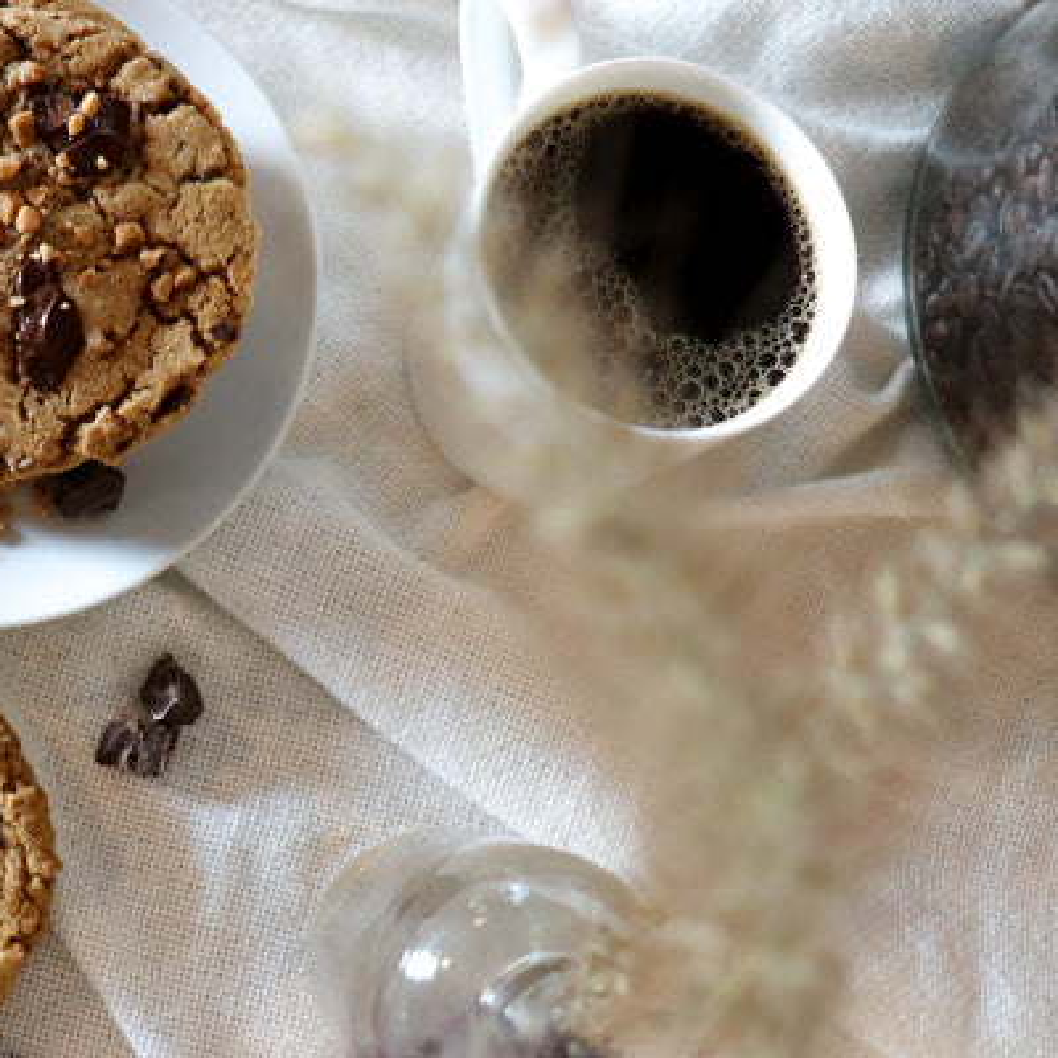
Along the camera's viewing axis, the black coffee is 48.5 centimetres out.
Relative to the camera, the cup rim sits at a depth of 47.7 centimetres.
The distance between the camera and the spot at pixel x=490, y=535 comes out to 53.6 centimetres.
